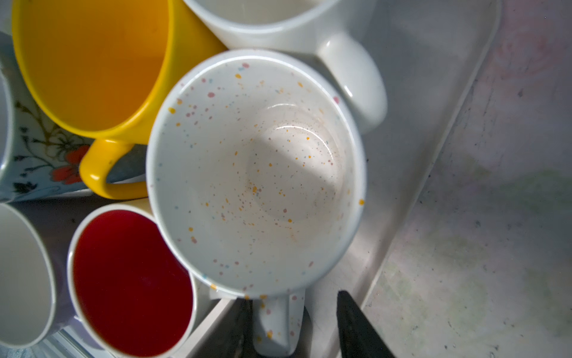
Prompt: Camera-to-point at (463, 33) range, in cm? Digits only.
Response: 13.8

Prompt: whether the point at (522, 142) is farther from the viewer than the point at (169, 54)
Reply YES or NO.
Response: YES

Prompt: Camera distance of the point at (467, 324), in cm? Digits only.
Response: 15.5

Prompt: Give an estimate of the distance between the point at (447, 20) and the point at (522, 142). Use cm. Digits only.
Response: 9.4

